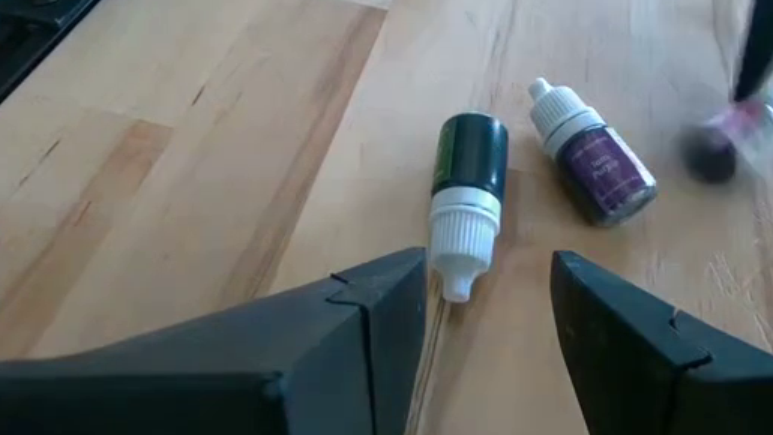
Operator: If I drag the purple bottle @ 602,161 straight toward the green bottle @ 470,161, which way does it move in the image, right or left?
Robot: Left
Operator: If the picture were gradually cropped from its right side, which of the green bottle @ 470,161 or the purple bottle @ 602,161 would survive longer?
Robot: The green bottle
